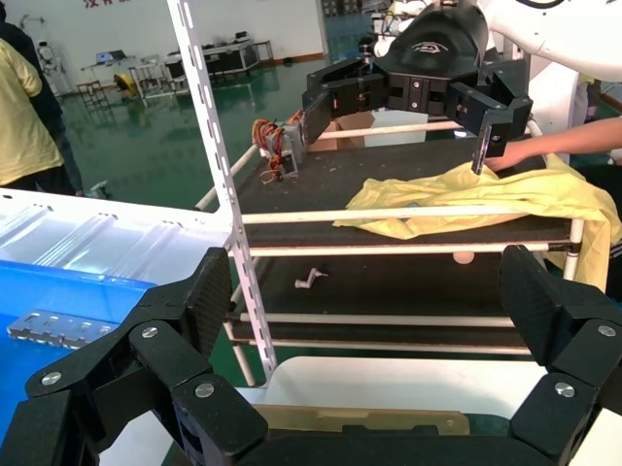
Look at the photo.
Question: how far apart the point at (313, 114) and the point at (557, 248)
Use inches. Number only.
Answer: 37.0

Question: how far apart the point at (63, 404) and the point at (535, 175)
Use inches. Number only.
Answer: 44.2

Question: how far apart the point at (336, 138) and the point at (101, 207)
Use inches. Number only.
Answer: 43.0

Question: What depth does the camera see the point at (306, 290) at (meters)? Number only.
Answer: 1.495

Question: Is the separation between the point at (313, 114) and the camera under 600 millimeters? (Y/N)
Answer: Y

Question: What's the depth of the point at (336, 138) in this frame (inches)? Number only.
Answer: 65.7

